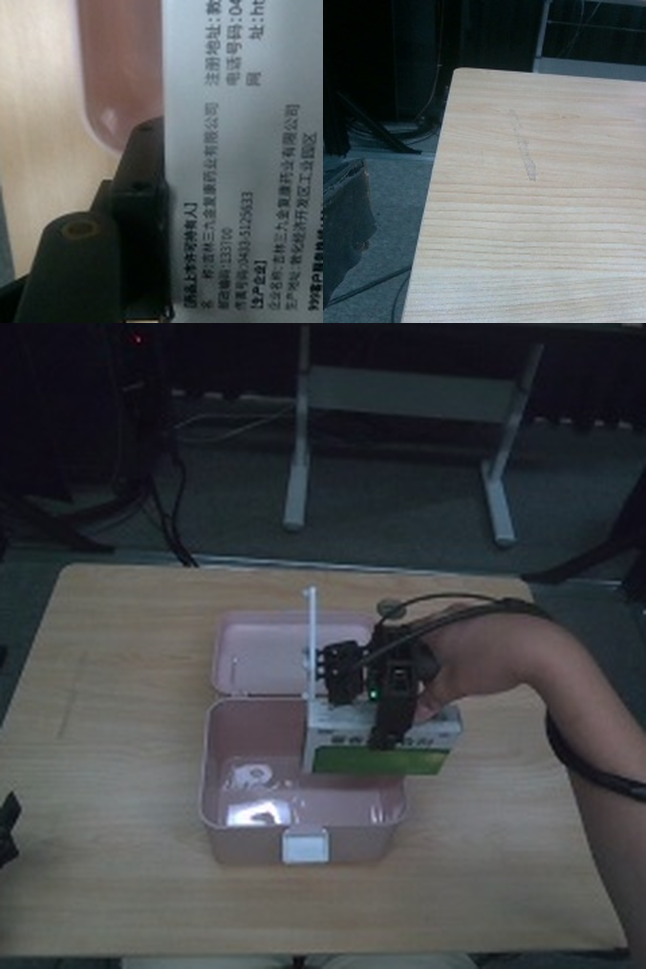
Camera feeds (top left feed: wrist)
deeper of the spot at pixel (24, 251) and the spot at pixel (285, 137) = the spot at pixel (24, 251)
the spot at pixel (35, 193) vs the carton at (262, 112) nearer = the carton at (262, 112)
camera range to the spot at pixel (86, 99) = 20 cm
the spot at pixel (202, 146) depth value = 7 cm
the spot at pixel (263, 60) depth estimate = 7 cm
